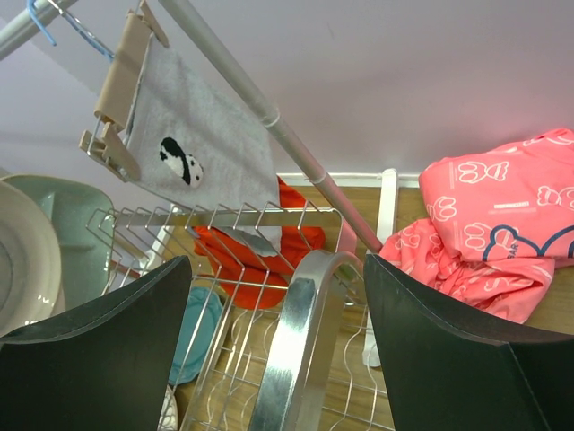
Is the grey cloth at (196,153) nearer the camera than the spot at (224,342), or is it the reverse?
The grey cloth at (196,153) sits closer.
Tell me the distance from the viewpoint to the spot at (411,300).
Somewhere near 9.3 cm.
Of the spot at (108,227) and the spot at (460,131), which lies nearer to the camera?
Going with the spot at (108,227).
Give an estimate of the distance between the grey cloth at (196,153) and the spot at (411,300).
Looks like 38.9 cm.
